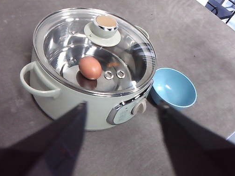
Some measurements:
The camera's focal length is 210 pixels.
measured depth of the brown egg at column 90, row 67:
0.446 meters.
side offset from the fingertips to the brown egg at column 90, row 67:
0.068 meters to the left.
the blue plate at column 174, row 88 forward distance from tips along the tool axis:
0.386 meters.
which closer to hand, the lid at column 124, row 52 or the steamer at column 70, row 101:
The steamer.
